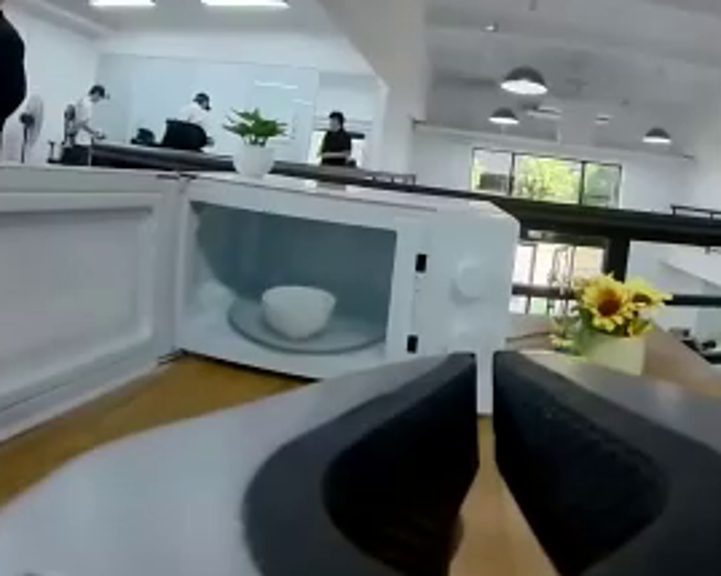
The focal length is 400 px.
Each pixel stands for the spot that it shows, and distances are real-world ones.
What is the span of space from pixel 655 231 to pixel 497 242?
0.68 m

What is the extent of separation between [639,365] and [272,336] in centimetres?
55.9

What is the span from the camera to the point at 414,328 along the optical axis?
1.667 feet

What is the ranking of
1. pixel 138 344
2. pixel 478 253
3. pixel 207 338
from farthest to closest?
pixel 207 338
pixel 138 344
pixel 478 253

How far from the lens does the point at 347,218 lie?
498 mm

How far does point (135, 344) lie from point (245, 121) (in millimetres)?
331

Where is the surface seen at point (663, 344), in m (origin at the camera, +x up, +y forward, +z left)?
(-0.154, 0.699, -0.596)

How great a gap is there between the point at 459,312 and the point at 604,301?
0.28m

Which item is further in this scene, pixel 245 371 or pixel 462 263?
pixel 245 371

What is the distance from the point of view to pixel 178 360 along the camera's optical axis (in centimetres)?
60.9

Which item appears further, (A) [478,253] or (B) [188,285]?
(B) [188,285]

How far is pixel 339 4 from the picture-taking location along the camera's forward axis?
235.3 centimetres

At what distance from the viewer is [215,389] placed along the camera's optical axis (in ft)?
1.81

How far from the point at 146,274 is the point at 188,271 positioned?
0.07 m

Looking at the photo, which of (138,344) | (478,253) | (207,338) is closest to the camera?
(478,253)

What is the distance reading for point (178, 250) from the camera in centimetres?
55.3

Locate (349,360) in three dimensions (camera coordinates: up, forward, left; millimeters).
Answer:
(-94, 559, 15)

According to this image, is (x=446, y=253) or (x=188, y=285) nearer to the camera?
(x=446, y=253)

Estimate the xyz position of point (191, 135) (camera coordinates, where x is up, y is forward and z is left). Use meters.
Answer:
(0.863, 2.387, 1.066)

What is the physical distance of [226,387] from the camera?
22.02 inches

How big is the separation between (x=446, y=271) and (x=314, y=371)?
0.22m

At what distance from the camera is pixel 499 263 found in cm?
44.1

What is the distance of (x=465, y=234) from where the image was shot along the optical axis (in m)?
0.44
